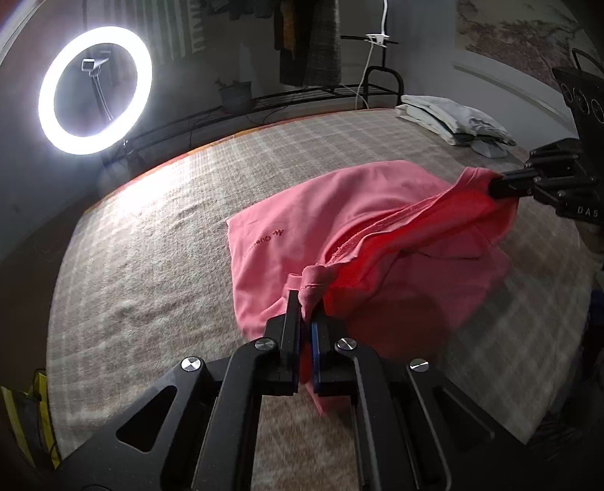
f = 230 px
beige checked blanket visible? Yes.
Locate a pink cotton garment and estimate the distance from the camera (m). (340, 212), 0.204 m
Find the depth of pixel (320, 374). 0.069 m.
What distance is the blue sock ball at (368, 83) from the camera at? Can't see any blue sock ball.
